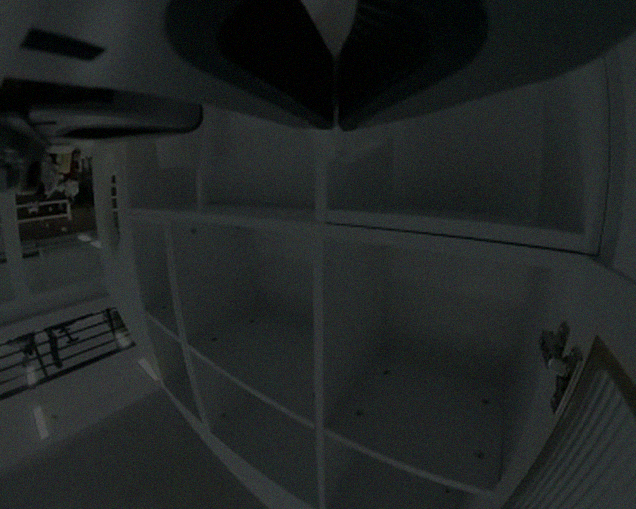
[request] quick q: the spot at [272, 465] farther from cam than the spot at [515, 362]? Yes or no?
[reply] Yes.
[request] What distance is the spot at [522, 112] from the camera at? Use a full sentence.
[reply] The depth of the spot at [522, 112] is 308 mm.
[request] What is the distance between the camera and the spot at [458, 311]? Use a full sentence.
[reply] The camera sees the spot at [458, 311] at a depth of 433 mm.
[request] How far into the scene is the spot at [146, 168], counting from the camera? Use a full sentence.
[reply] The camera is separated from the spot at [146, 168] by 692 mm.
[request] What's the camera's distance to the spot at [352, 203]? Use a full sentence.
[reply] In this image, the depth of the spot at [352, 203] is roughly 335 mm.
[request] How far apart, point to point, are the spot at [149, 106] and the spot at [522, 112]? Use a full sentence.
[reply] distance from the spot at [149, 106] to the spot at [522, 112] is roughly 479 mm
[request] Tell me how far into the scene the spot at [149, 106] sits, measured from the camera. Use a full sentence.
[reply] In this image, the depth of the spot at [149, 106] is roughly 127 mm.
